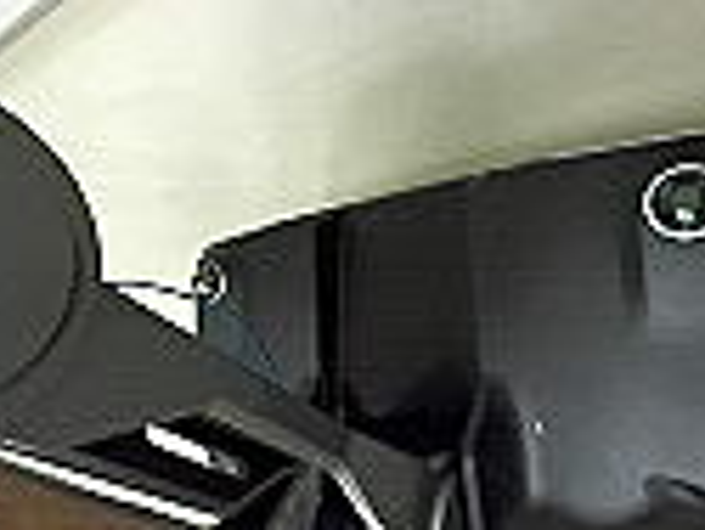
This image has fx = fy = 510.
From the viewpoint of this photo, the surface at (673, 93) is 57.3 centimeters away.
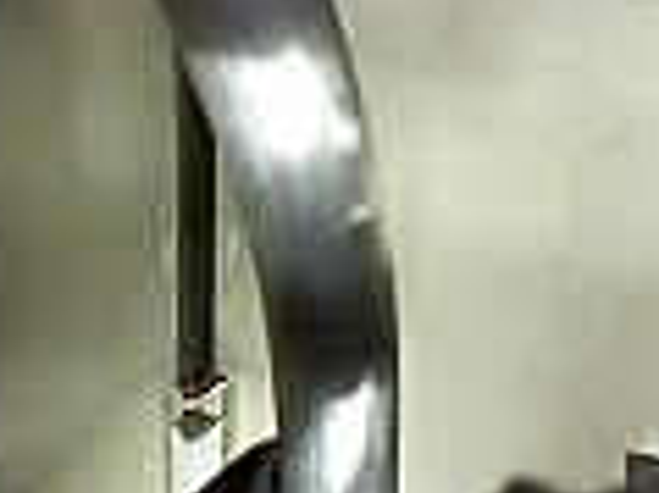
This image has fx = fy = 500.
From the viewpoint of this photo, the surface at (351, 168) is 12.1 centimeters away.
